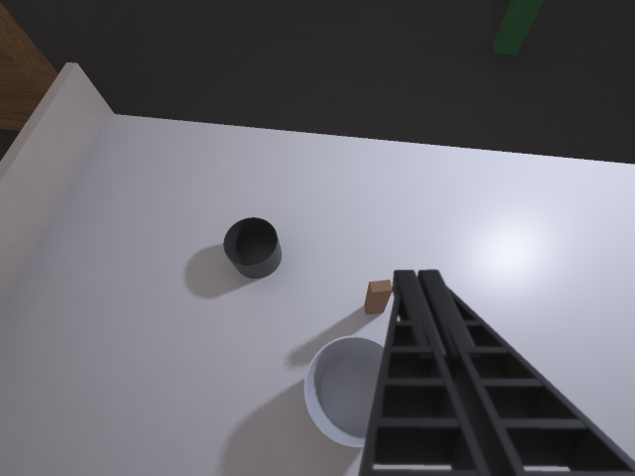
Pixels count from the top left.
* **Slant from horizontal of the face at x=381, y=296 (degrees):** 89
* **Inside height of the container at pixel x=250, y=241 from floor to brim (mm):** 49
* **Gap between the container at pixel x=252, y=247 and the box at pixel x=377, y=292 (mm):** 139
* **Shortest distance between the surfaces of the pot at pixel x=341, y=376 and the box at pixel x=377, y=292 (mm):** 48
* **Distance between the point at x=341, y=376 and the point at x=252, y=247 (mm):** 231
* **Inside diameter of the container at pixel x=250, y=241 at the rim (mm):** 75
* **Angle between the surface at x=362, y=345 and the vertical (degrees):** 6
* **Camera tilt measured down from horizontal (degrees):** 64
